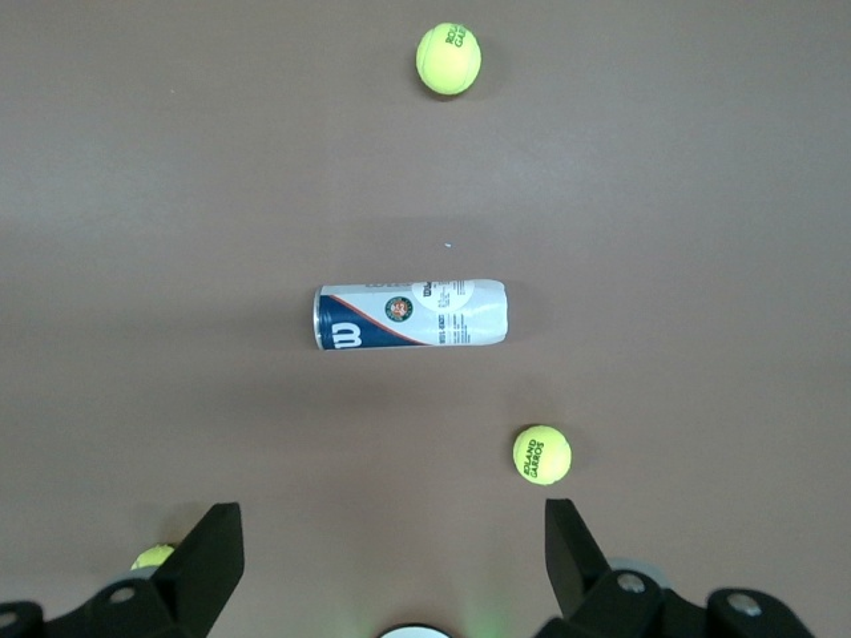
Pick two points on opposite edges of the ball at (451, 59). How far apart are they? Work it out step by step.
Real span ≈ 6.6 cm
Opposite edges: (416, 59), (480, 59)
Apparent span = 480 − 416 = 64 px
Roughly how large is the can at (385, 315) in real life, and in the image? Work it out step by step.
Real span ≈ 20.9 cm
Opposite edges: (314, 318), (506, 311)
Apparent span = √((506 − 314)² + (318 − 311)²) = 192 px
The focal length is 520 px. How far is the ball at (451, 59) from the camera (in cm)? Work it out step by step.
Distance = focal length × real span ÷ apparent span = 520 × 6.6 ÷ 64 = 53.6 cm
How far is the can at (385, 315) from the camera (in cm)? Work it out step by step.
Distance = focal length × real span ÷ apparent span = 520 × 20.9 ÷ 192 = 56.6 cm
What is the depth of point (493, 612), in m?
0.699
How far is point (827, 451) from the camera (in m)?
0.644
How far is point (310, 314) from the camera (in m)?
0.631
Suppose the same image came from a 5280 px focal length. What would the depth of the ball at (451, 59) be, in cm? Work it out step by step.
Distance = focal length × real span ÷ apparent span = 5280 × 6.6 ÷ 64 = 544.5 cm
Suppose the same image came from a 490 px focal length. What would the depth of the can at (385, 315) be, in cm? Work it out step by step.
Distance = focal length × real span ÷ apparent span = 490 × 20.9 ÷ 192 = 53.3 cm
